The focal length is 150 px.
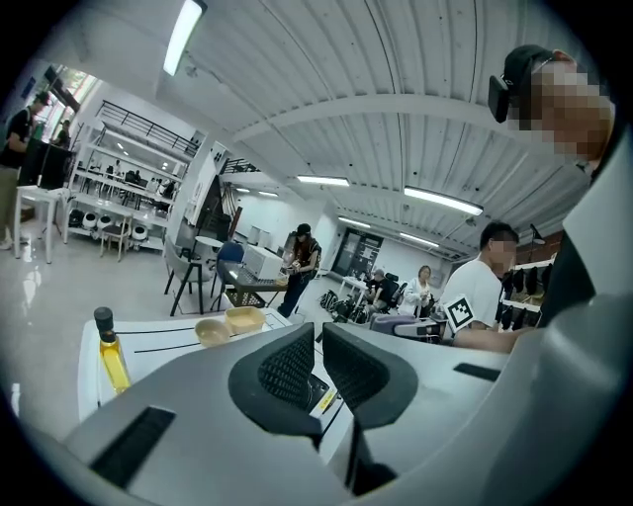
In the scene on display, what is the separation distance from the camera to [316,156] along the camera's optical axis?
9.511 feet

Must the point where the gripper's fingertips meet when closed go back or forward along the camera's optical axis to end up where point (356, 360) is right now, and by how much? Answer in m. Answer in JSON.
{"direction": "back", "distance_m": 0.039}

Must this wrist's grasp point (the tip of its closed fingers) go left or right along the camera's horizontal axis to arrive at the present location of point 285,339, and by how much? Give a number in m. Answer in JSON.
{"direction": "left", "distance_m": 0.027}

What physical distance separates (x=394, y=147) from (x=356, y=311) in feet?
9.747

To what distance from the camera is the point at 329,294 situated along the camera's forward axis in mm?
3284

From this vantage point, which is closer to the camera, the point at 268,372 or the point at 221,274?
the point at 268,372

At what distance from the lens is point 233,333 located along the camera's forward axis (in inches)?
19.11

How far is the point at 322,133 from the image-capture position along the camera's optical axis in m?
2.140

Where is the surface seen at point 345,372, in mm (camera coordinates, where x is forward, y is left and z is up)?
(79, -18, -77)

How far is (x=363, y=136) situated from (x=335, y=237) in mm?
3908

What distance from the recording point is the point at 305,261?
7.022 feet

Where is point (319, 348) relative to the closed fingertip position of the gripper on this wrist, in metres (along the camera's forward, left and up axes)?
(0.489, -0.006, -0.382)

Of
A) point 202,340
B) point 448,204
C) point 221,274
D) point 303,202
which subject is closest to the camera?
point 202,340

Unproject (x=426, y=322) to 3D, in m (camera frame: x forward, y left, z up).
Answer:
(0.276, -0.251, -0.163)

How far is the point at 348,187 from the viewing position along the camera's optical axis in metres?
3.559

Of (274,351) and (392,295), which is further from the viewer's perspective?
(392,295)

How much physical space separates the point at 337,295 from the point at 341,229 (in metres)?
3.008

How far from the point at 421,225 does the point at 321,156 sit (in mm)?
3600

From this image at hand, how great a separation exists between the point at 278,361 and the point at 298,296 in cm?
226.6

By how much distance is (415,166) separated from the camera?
2046 mm

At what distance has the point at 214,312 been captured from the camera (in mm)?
1566

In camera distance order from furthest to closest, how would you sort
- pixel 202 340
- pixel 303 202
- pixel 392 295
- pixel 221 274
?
pixel 303 202
pixel 392 295
pixel 221 274
pixel 202 340

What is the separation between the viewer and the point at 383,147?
6.458ft

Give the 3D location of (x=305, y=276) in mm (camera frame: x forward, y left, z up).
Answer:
(2151, 172, -364)

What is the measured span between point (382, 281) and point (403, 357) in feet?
12.474

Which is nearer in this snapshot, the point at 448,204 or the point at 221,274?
the point at 221,274

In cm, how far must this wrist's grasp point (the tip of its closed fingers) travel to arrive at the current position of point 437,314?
33.8
